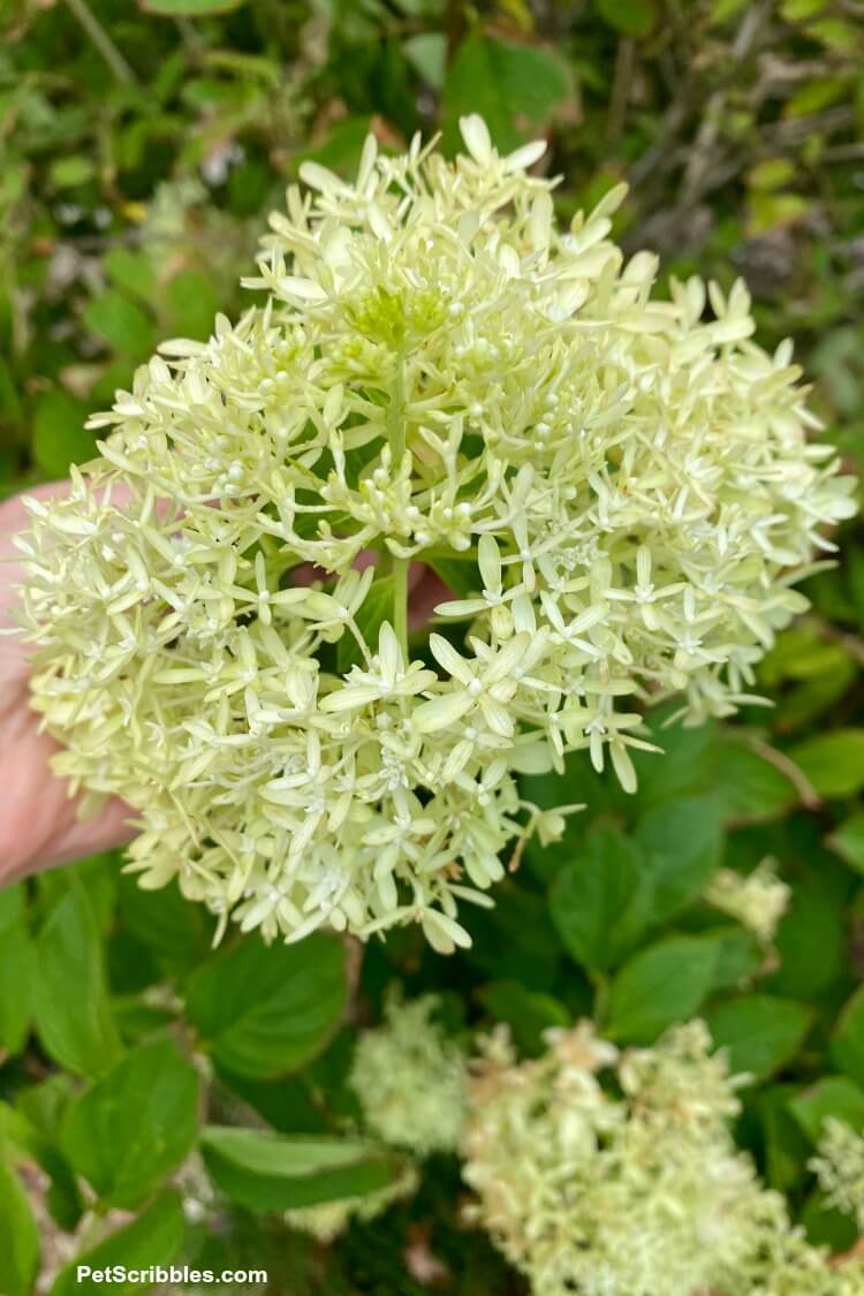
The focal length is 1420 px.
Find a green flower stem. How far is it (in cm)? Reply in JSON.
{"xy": [398, 453], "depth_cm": 29.8}
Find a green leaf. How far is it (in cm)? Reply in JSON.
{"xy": [293, 1167], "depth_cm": 38.0}
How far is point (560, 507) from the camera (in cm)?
30.2
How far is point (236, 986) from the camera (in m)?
0.395
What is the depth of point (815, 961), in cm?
52.5
